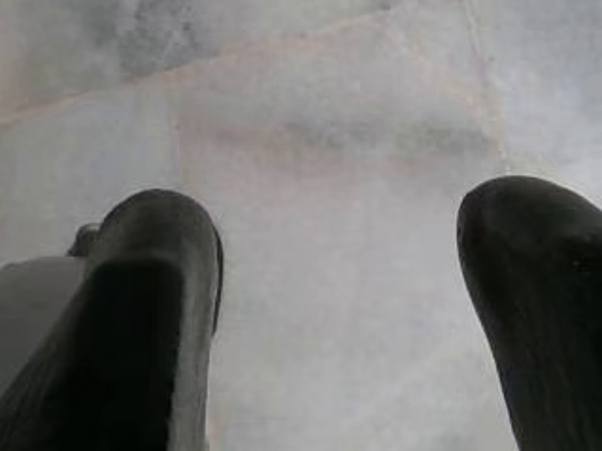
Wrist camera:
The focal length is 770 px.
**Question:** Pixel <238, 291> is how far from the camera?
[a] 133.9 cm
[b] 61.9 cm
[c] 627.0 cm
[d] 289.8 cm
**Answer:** b

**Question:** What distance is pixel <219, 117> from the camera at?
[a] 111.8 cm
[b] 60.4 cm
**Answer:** b

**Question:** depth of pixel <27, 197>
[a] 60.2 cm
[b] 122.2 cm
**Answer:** a

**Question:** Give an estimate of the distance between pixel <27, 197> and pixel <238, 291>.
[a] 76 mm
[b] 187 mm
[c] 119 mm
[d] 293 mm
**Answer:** b

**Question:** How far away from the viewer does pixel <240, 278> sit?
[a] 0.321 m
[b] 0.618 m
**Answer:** b

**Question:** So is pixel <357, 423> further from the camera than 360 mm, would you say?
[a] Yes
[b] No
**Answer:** a

